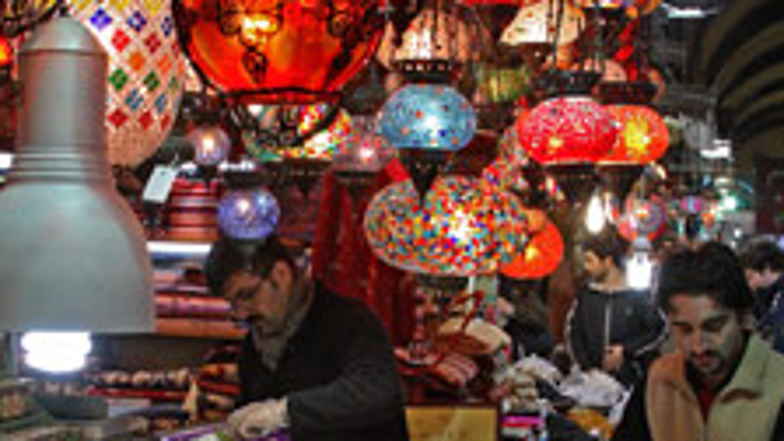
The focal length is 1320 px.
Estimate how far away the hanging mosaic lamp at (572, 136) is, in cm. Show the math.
Opposite edges: (516, 131), (617, 131)
True span ≈ 32.6 cm
Span in pixels = 617 - 516 = 101 px
Distance from the camera = focal length · true span / span in pixels = 1320 · 32.6 / 101 = 426.1 cm
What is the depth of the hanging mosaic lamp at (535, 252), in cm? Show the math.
Opposite edges: (555, 224), (512, 280)
True span ≈ 31.6 cm
Span in pixels = √((555 - 512)² + (280 - 224)²) = 71 px
Distance from the camera = focal length · true span / span in pixels = 1320 · 31.6 / 71 = 587.5 cm
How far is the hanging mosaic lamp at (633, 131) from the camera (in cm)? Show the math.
Opposite edges: (606, 107), (662, 158)
True span ≈ 29.8 cm
Span in pixels = √((662 - 606)² + (158 - 107)²) = 76 px
Distance from the camera = focal length · true span / span in pixels = 1320 · 29.8 / 76 = 517.6 cm
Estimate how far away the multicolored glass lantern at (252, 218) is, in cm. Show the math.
Opposite edges: (216, 214), (280, 214)
True span ≈ 26.0 cm
Span in pixels = 280 - 216 = 64 px
Distance from the camera = focal length · true span / span in pixels = 1320 · 26.0 / 64 = 536.2 cm
